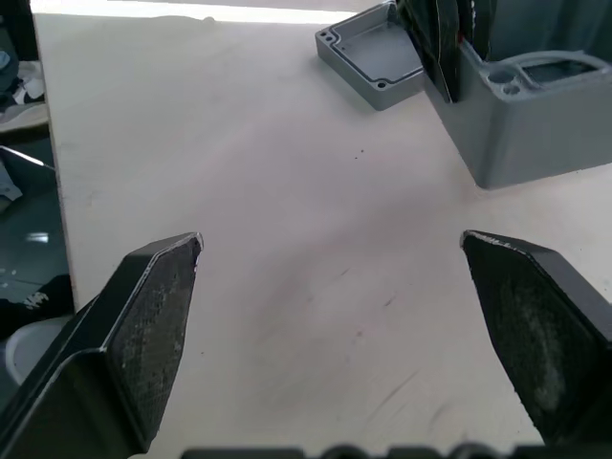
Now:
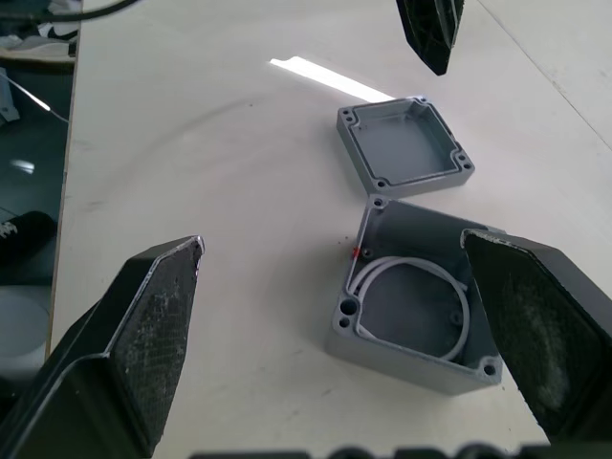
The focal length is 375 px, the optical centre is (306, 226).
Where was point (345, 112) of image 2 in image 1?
[323, 34]
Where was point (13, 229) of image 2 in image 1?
[44, 298]
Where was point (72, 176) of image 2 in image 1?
[64, 178]
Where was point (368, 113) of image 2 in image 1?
[348, 30]
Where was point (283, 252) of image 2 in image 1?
[300, 182]
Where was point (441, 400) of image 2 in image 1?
hidden
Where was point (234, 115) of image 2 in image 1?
[211, 76]
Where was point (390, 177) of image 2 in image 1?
[389, 76]
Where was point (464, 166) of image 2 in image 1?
hidden
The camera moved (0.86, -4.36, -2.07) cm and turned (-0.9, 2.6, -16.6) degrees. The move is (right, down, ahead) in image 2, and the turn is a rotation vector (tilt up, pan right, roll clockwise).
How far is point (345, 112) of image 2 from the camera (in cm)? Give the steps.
Same point in image 1: (323, 34)
Lens distortion: small
With the camera's turn undone = (323, 34) rotated by (0.9, -2.6, 16.6) degrees = (361, 38)
Shift in y = 38 − 112 = -74 px
Pixels from centre = 38 − 226 = -188 px
Depth = (focal length × move down − pixels from centre × move ahead) / shift = (375 × (-4.36) − (-188) × (-2.07)) / (-74) = (-1635 − 389.16) / (-74) = -2024.16 / (-74) = 27.4 cm
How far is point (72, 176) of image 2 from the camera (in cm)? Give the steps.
Same point in image 1: (64, 178)
Lens distortion: small
With the camera's turn undone = (64, 178) rotated by (0.9, -2.6, 16.6) degrees = (64, 99)
Shift in y = 99 − 176 = -77 px
Pixels from centre = 99 − 226 = -127 px
Depth = (focal length × move down − pixels from centre × move ahead) / shift = (375 × (-4.36) − (-127) × (-2.07)) / (-77) = (-1635 − 262.89) / (-77) = -1897.89 / (-77) = 24.6 cm
